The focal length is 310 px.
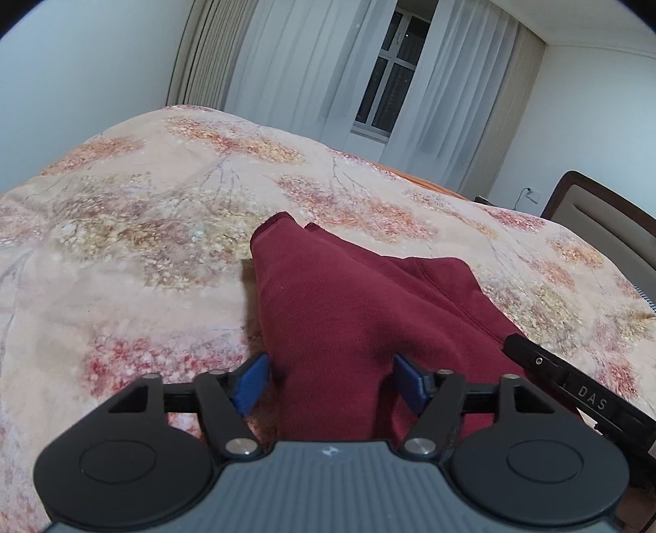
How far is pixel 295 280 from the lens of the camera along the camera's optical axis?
182 millimetres

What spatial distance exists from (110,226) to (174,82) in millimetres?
2588

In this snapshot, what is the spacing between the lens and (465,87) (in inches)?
86.61

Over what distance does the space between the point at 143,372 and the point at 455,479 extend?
0.17m

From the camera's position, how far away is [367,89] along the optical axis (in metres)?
2.76

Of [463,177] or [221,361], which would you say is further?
[463,177]

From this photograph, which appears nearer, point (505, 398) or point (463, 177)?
point (505, 398)

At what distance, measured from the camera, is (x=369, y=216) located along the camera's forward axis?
51.2cm

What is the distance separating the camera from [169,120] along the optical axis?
486mm

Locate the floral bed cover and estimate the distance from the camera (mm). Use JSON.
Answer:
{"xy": [143, 229], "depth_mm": 249}

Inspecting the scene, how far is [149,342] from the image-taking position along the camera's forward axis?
16.2 centimetres

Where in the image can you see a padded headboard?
[606, 221]

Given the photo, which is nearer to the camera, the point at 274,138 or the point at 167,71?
the point at 274,138

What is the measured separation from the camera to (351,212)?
1.621 feet

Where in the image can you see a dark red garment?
(349, 295)

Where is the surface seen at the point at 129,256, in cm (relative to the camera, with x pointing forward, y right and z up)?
(21.5, -17.0, 2.4)

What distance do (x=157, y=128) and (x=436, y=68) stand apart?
8.699ft

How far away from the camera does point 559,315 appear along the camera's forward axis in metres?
0.44

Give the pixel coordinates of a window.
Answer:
(390, 82)

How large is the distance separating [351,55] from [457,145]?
129.8 cm

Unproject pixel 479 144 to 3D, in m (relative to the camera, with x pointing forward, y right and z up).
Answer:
(2.512, 1.458, 1.378)
